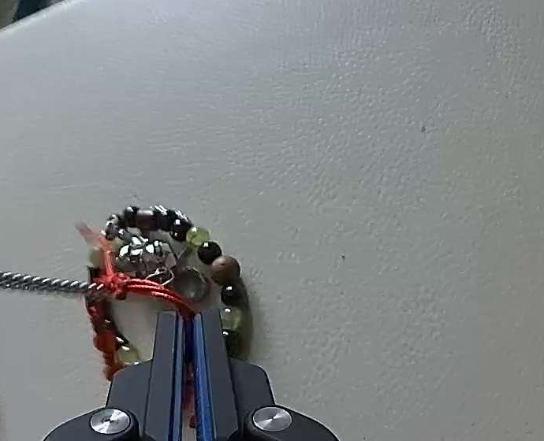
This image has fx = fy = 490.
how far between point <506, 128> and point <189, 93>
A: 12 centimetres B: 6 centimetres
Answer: A: 12 centimetres
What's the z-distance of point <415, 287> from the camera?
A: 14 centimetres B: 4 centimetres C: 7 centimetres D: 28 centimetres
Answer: A: 14 centimetres
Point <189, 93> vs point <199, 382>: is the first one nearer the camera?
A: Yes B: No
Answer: B: No
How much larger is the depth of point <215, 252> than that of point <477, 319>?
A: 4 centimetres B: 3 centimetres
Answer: B: 3 centimetres
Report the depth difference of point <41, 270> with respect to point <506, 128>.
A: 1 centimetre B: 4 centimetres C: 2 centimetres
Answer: B: 4 centimetres
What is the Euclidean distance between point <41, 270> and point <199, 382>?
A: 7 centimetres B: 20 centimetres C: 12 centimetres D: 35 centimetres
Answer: C: 12 centimetres
